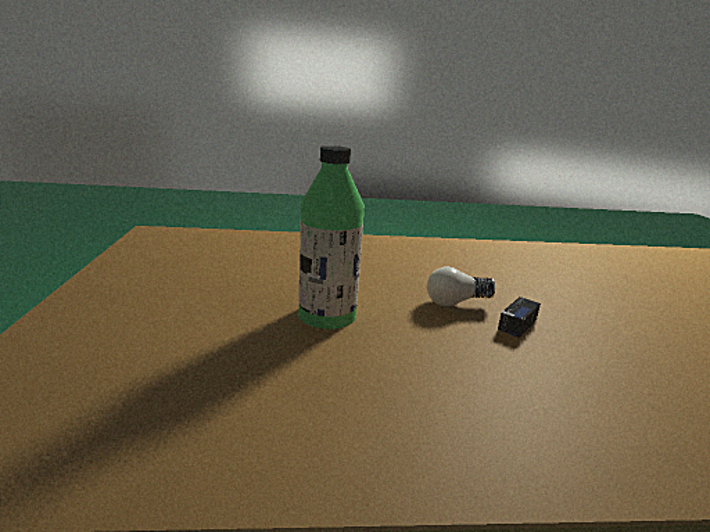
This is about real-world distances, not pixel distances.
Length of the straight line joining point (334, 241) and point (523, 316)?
~22.1cm
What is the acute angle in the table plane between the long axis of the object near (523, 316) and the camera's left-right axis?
~52 deg
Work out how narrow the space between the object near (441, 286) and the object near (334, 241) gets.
~9.1cm
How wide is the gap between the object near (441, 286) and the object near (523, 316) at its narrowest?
~2.5cm
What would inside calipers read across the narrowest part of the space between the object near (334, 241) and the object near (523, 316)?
~15.8cm
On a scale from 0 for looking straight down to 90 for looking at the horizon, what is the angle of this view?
~68 deg
